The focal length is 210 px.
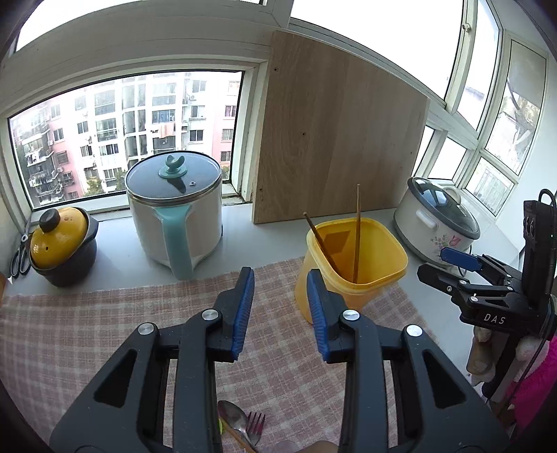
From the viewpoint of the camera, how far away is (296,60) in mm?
318

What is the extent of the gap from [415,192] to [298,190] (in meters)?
0.306

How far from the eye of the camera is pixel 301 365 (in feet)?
0.854

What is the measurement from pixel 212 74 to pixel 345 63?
11.00 inches

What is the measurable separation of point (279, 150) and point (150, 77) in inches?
12.68

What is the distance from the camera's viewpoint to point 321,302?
0.089m

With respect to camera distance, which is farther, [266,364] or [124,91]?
[124,91]

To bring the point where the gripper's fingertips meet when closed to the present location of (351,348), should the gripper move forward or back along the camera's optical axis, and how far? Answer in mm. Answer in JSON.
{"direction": "back", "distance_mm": 65}

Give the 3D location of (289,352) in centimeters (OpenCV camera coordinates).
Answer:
(1.5, 19.6, 27.4)

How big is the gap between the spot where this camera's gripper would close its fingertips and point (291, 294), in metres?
0.246

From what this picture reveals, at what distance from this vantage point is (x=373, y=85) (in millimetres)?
402

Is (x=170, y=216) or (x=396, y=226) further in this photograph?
(x=396, y=226)

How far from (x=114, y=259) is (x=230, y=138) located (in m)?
0.376

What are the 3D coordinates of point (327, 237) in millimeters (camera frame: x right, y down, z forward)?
(73, 26, 319)

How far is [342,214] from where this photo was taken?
1.916 feet

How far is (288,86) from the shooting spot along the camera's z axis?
34.4 centimetres

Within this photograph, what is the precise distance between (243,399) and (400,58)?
941 mm

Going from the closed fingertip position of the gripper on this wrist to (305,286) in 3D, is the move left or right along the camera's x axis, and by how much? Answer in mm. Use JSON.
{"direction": "right", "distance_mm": 39}

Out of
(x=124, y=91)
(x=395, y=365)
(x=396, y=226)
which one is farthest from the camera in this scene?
(x=396, y=226)

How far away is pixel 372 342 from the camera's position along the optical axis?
62 millimetres

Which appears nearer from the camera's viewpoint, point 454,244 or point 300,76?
point 300,76

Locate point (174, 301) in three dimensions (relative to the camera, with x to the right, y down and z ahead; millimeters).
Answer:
(-167, 131, 297)

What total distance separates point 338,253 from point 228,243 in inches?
8.46

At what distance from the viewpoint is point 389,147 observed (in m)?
0.525

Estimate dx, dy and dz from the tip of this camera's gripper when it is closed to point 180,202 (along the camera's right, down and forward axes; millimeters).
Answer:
(-133, -58, 138)

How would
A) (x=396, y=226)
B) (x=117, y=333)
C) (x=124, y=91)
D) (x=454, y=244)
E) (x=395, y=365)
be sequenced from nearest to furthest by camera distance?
1. (x=395, y=365)
2. (x=117, y=333)
3. (x=124, y=91)
4. (x=454, y=244)
5. (x=396, y=226)

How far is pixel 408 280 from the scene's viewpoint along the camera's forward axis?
1.394 feet
